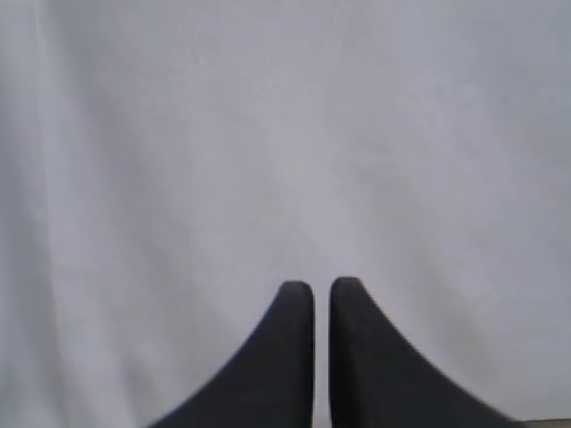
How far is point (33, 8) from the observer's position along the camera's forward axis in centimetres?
66.7

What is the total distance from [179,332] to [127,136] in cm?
24.9

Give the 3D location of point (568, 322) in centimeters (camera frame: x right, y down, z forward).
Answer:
(33.1, 12.7, 69.3)

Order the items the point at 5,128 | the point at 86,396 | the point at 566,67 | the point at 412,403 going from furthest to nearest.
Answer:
the point at 86,396
the point at 5,128
the point at 566,67
the point at 412,403

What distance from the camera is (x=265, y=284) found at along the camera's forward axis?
28.13 inches

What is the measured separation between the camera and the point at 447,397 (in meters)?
0.074

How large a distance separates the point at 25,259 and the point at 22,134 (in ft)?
0.505

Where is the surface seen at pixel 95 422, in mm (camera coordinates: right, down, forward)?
(-243, 267, 778)

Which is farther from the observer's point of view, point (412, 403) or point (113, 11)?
point (113, 11)

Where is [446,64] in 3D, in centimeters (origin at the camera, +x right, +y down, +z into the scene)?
(17.8, -16.5, 64.0)

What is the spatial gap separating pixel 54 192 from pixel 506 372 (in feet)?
1.918

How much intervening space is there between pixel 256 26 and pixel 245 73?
2.06 inches

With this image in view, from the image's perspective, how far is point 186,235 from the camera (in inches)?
27.87

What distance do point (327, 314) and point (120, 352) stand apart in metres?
0.265

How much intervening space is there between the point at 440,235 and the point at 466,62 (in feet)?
0.652

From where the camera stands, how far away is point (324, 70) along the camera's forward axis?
2.133 ft

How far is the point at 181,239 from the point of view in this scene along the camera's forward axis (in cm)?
70.9

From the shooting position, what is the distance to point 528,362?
2.328 ft

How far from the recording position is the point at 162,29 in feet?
2.155

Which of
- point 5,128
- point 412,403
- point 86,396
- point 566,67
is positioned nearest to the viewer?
point 412,403

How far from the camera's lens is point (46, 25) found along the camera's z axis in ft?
2.202

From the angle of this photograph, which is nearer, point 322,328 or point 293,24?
point 293,24

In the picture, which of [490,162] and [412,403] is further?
[490,162]
